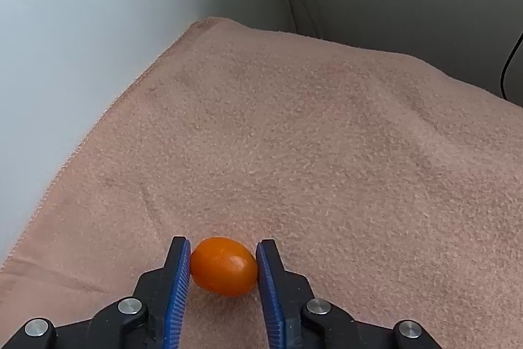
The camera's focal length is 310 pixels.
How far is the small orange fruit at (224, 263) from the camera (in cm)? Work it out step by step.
Actual span ≈ 2.4 cm
Edges: (224, 237), (224, 296)
Apparent span = 296 - 237 = 59 px
Depth = focal length · actual span / apparent span = 310 · 2.4 / 59 = 12.6 cm
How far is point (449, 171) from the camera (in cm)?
11.4
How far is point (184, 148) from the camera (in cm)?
18.0
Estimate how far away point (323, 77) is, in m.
0.17
